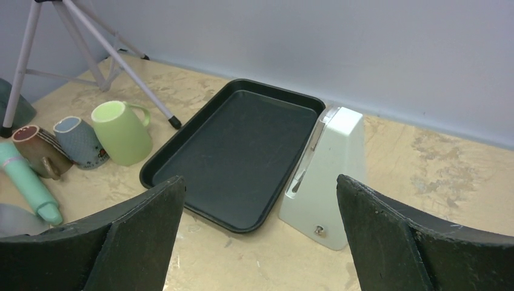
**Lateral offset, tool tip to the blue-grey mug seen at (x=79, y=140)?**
It's 31.7cm to the left.

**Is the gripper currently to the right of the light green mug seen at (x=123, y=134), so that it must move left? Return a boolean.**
True

